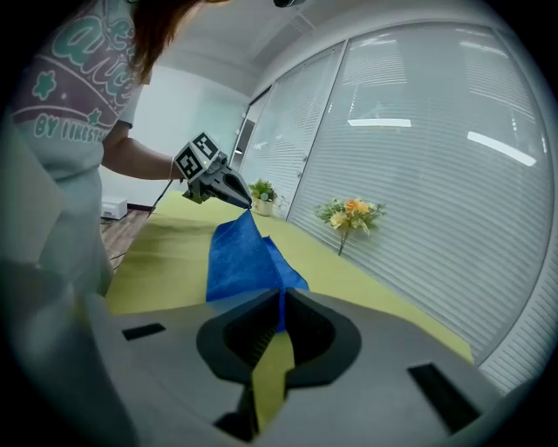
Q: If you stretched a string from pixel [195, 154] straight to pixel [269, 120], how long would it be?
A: 51.2 in
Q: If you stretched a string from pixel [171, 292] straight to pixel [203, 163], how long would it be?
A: 8.9 in
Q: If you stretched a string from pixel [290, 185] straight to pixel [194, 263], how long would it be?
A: 26.3 in
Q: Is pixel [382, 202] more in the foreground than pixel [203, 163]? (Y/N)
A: N
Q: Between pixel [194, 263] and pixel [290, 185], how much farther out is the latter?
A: 22.1 in
